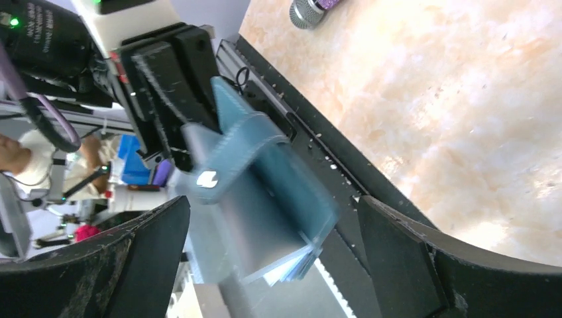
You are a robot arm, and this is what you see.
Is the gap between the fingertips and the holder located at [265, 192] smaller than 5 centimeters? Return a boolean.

True

